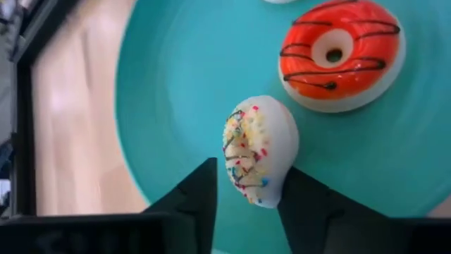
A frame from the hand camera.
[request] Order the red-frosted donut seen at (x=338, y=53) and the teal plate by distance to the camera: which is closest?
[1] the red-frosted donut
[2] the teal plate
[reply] [1] the red-frosted donut
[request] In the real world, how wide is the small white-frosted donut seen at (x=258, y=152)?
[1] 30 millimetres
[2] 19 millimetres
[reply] [1] 30 millimetres
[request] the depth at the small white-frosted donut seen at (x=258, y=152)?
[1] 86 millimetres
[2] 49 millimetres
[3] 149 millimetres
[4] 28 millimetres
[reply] [1] 86 millimetres
